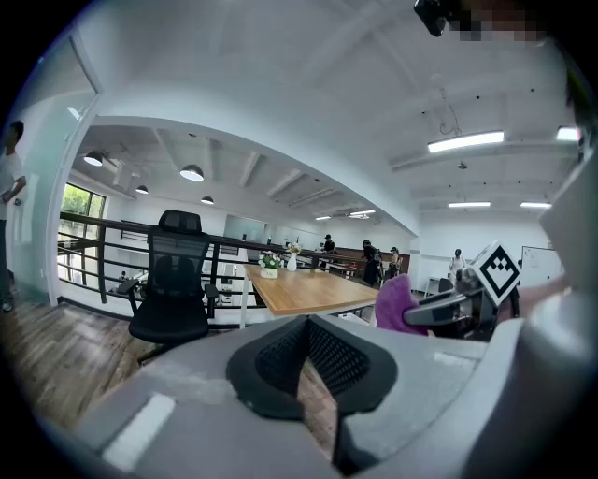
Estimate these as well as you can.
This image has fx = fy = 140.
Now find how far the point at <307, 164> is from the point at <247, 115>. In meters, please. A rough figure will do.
About 1.01 meters.
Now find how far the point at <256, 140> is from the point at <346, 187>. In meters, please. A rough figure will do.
About 1.52 meters.
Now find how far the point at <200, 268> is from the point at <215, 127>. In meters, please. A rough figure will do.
About 1.50 meters.
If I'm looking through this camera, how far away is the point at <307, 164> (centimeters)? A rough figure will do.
Estimated at 177 centimeters.
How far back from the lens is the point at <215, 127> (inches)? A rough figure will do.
45 inches, roughly.
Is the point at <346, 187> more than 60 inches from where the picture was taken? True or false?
True
